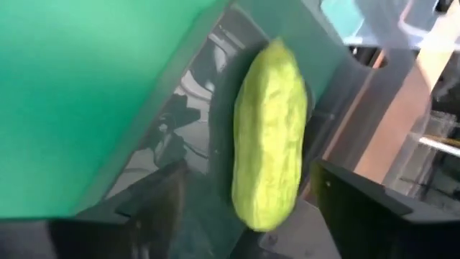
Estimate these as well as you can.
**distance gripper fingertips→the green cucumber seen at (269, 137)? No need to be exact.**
About 3 centimetres.

